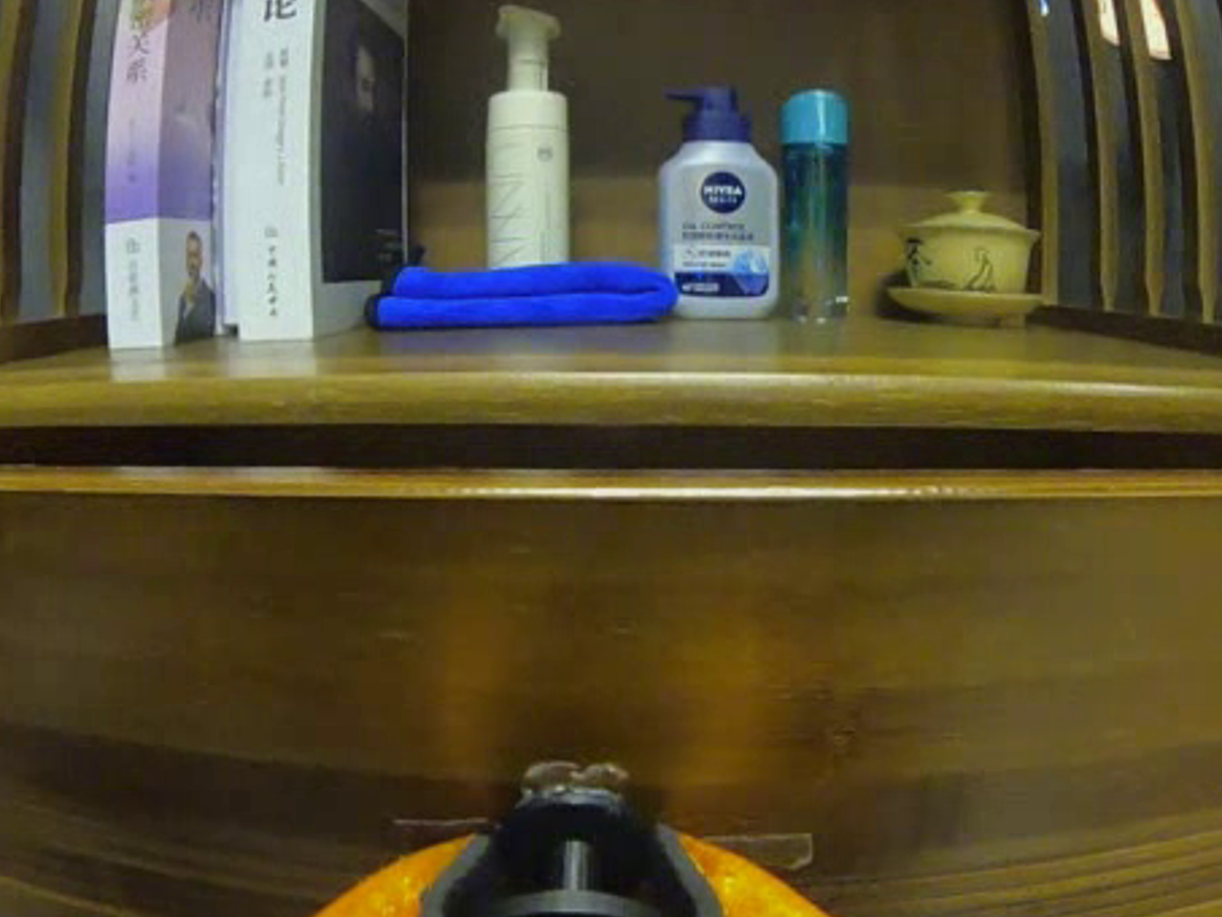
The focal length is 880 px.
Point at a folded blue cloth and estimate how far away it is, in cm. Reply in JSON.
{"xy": [524, 295], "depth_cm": 38.6}
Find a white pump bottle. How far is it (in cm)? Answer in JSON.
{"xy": [527, 144], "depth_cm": 41.8}
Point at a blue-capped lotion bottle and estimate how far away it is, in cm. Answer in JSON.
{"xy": [718, 206], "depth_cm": 41.6}
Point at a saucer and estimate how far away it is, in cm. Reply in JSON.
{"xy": [969, 306], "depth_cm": 43.1}
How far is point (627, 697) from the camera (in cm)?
13.8
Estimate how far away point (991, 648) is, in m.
0.13
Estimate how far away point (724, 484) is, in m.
0.13
